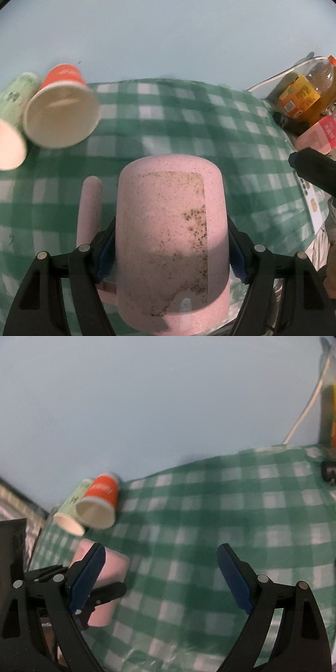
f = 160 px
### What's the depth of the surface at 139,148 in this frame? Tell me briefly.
7.8 in.

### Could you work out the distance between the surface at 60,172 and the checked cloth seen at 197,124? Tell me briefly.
approx 8.3 in

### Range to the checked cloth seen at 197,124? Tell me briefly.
Looks like 9.6 in.

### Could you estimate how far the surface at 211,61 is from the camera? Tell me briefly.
That's 9.9 in.

